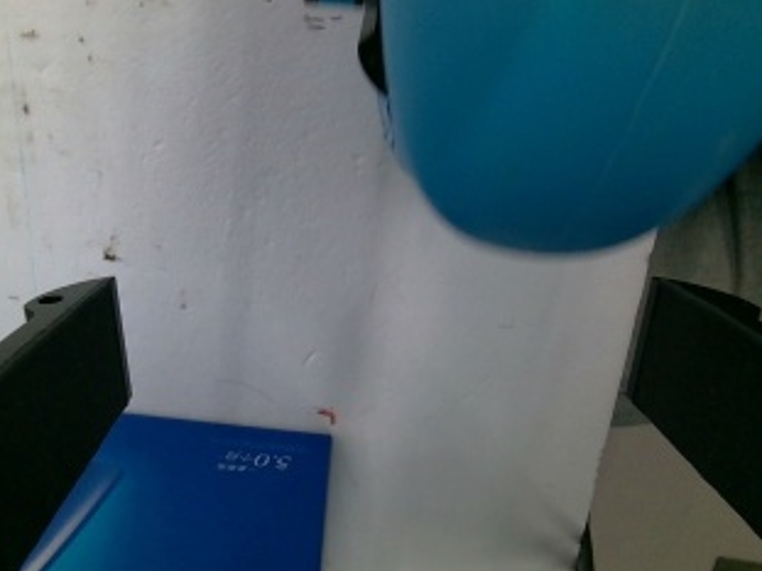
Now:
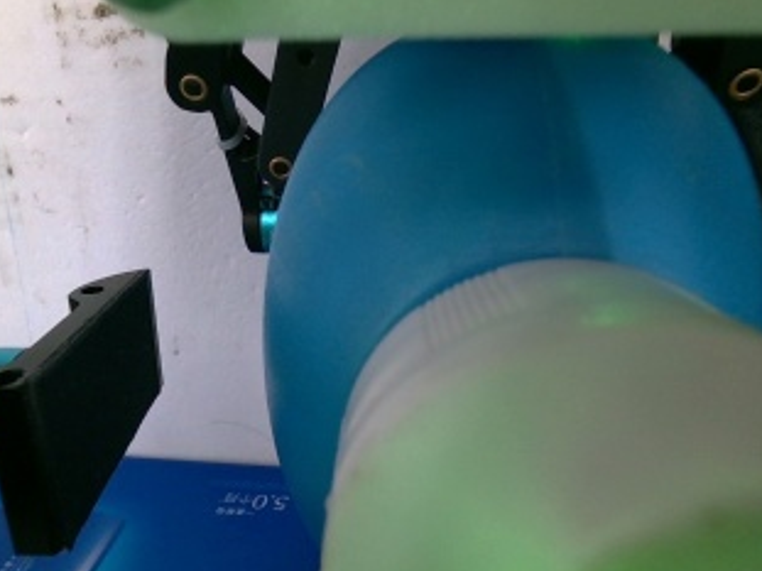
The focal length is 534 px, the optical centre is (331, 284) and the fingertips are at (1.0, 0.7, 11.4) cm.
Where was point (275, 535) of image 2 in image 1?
[277, 492]
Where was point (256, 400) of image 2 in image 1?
[262, 360]
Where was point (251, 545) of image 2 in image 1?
[252, 499]
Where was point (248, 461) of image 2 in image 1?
[251, 424]
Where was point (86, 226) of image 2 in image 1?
[100, 170]
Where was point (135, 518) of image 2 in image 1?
[133, 470]
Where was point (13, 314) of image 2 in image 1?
[18, 259]
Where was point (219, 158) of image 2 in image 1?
[241, 106]
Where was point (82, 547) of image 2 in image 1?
[77, 496]
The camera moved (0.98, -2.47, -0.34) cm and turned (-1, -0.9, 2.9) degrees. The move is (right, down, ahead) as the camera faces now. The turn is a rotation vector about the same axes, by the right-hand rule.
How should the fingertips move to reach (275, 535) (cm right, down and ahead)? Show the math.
Match in image 1: (277, 492)
Lens distortion: small
Corrected for the turn = (277, 492) rotated by (1, 0.9, -2.9) degrees = (296, 483)
Parallax in y = 483 - 535 = -52 px
Pixels from centre = 483 - 284 = 199 px
Depth = (focal length · move down - pixels from centre · move ahead) / parallax = (534 · (-2.47) - 199 · (-0.34)) / (-52) = (-1318.98 - (-67.66)) / (-52) = -1251.32 / (-52) = 24.1 cm
Right of the camera = (x - centre x) · depth / focal length = (275 - 331) · 24.1 / 534 = -2.5 cm
Down from the camera = (y - centre y) · depth / focal length = (535 - 284) · 24.1 / 534 = 11.3 cm
From the fingertips = (right, down, depth) - fingertips = (-2.5, 11.3, 24.1) - (1.0, 0.7, 11.4) = (-3.5, 10.6, 12.7) cm
Between the fingers? no
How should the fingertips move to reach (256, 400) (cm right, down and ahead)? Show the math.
Match in image 1: (262, 360)
Lens distortion: small
Corrected for the turn = (262, 360) rotated by (1, 0.9, -2.9) degrees = (274, 354)
Parallax in y = 354 - 400 = -46 px
Pixels from centre = 354 - 284 = 70 px
Depth = (focal length · move down - pixels from centre · move ahead) / parallax = (534 · (-2.47) - 70 · (-0.34)) / (-46) = (-1318.98 - (-23.8)) / (-46) = -1295.18 / (-46) = 28.2 cm
Right of the camera = (x - centre x) · depth / focal length = (256 - 331) · 28.2 / 534 = -4.0 cm
Down from the camera = (y - centre y) · depth / focal length = (400 - 284) · 28.2 / 534 = 6.1 cm
From the fingertips = (right, down, depth) - fingertips = (-4.0, 6.1, 28.2) - (1.0, 0.7, 11.4) = (-5.0, 5.4, 16.8) cm
Between the fingers? no
